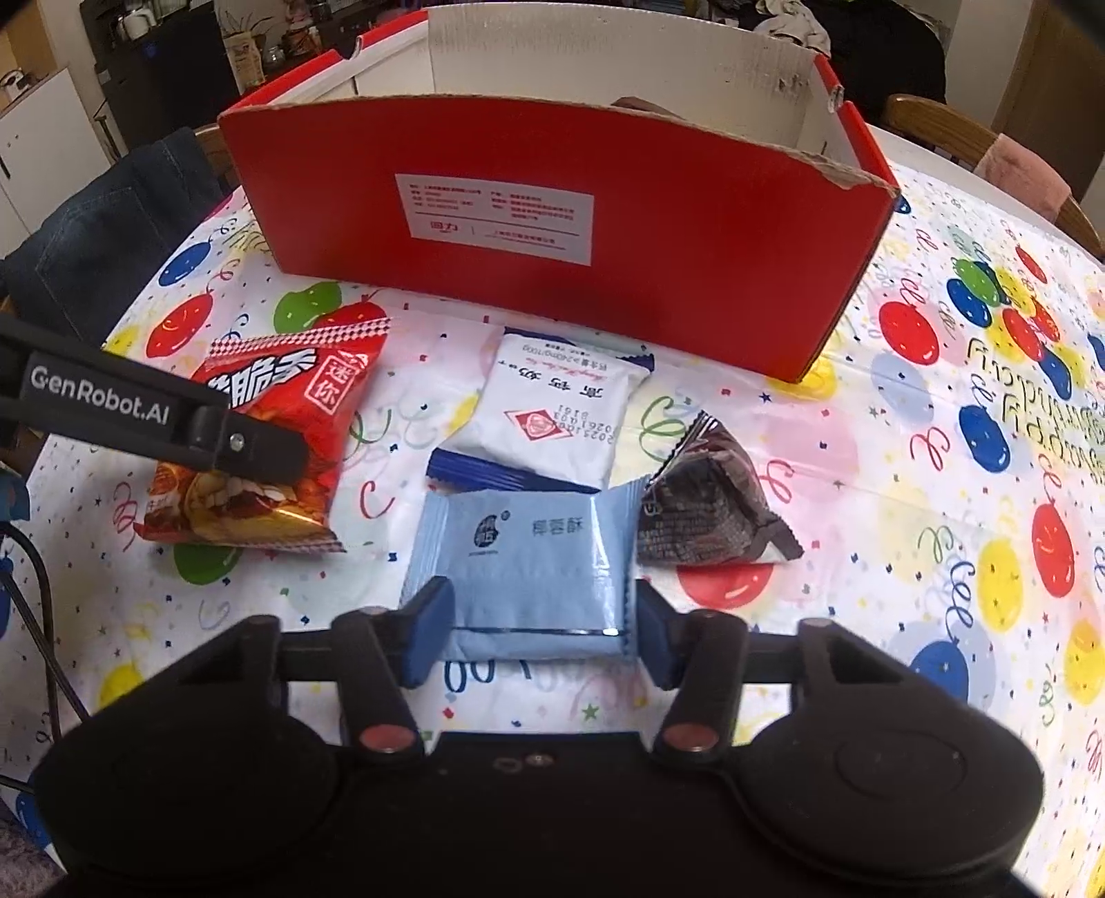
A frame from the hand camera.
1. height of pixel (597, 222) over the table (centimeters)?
6.0
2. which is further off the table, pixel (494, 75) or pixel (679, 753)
pixel (679, 753)
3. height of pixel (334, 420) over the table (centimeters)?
2.5
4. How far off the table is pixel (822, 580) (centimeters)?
0.0
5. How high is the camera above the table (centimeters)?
16.9
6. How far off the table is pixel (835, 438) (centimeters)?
0.0
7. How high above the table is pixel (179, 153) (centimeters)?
1.5
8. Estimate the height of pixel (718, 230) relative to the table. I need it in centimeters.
6.9
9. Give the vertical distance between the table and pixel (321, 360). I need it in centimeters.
3.2
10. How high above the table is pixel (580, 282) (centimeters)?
2.7
